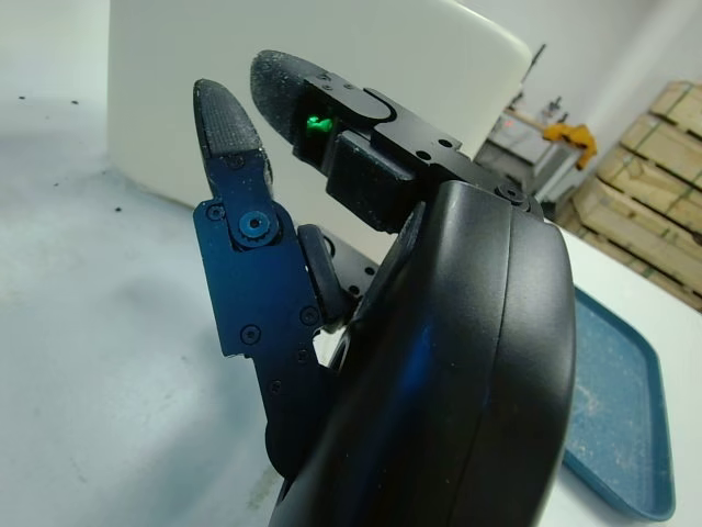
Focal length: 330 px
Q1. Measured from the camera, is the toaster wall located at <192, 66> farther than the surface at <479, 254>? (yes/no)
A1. yes

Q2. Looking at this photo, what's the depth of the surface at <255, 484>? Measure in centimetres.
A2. The surface at <255, 484> sits about 11.4 centimetres away.

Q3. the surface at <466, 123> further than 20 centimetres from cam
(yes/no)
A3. no

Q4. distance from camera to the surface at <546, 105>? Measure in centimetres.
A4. That's 300.1 centimetres.

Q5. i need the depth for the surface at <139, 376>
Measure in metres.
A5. Approximately 0.127 metres.

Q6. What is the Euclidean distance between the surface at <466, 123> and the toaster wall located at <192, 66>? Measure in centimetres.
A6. They're about 14.2 centimetres apart.

